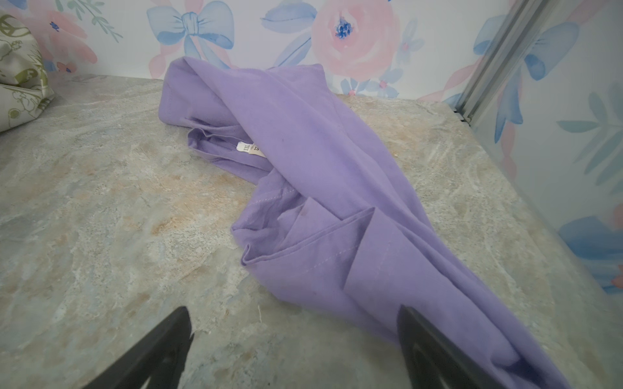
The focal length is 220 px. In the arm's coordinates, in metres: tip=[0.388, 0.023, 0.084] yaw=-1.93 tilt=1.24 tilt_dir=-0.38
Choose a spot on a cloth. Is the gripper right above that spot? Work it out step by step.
Cloth: at (345, 250)
Going straight down, the gripper lands at: (287, 353)
Error right in the image ~ 0.036 m
Error up in the image ~ 0.048 m
Image right, in the arm's axes = (cos(yaw), sin(yaw)) = (cos(-1.93), sin(-1.93)) = (-0.352, -0.936)
Image up, in the arm's axes = (-sin(yaw), cos(yaw)) = (0.936, -0.352)
Move = error right * image right + error up * image up = 0.036 * (-0.352, -0.936) + 0.048 * (0.936, -0.352) = (0.032, -0.051) m
Goal = tip + move = (0.388, 0.023) + (0.032, -0.051) = (0.420, -0.028) m
Length of the move = sqrt(0.032**2 + (-0.051)**2) = 0.060 m
Lined up (within 0.02 m)? 0.060 >= 0.02, so no
